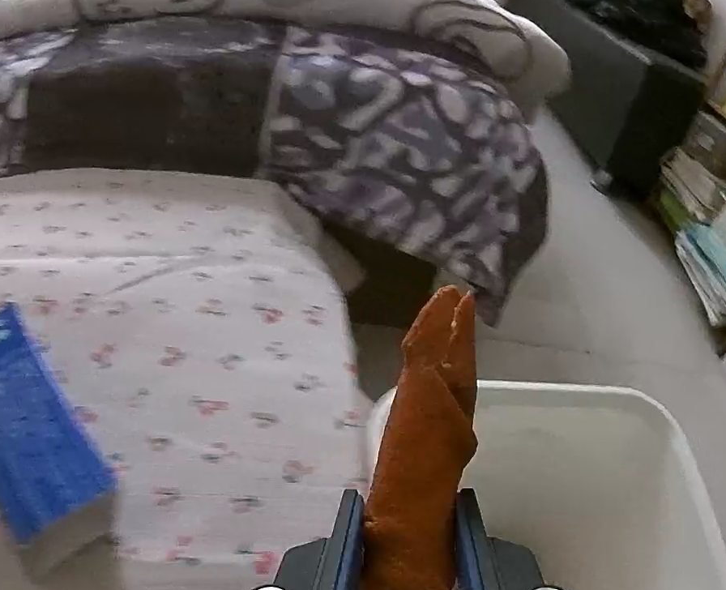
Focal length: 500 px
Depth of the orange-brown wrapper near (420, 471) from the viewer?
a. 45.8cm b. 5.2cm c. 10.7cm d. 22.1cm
c
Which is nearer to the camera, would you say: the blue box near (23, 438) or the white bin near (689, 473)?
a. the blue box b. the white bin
a
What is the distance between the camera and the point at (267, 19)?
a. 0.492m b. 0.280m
a
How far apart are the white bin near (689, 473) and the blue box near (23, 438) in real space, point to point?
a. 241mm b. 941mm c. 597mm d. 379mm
d
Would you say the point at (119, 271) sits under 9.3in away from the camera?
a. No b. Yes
a
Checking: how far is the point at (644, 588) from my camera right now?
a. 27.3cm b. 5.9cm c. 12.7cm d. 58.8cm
a
